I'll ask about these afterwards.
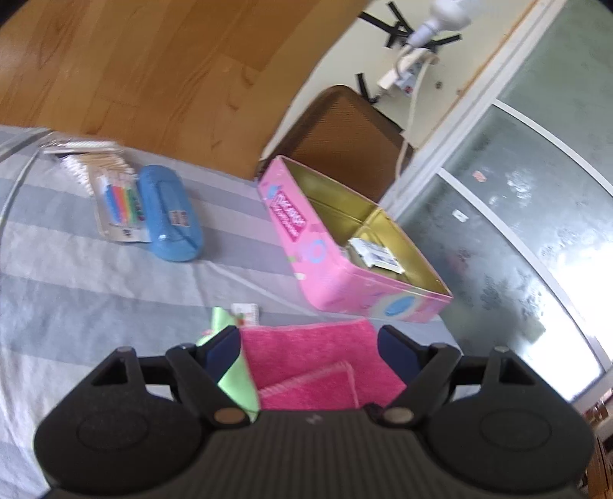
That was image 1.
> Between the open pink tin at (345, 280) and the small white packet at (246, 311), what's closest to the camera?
the small white packet
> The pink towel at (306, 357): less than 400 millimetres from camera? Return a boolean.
true
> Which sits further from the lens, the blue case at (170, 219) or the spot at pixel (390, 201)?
the spot at pixel (390, 201)
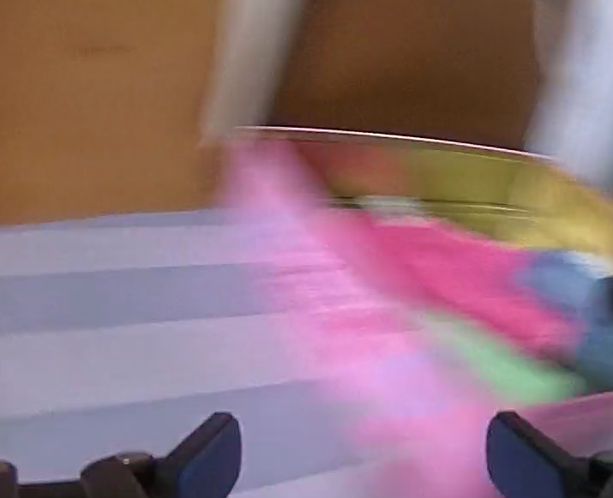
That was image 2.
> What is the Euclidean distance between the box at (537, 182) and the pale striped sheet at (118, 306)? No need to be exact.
around 374 millimetres
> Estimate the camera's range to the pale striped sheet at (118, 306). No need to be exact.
around 344 millimetres
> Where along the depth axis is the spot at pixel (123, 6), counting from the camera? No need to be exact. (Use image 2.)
around 429 millimetres
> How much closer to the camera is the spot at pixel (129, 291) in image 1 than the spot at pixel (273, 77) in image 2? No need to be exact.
316 millimetres
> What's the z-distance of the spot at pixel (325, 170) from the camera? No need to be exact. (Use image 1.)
around 613 millimetres
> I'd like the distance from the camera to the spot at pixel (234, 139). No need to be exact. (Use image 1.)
around 490 millimetres
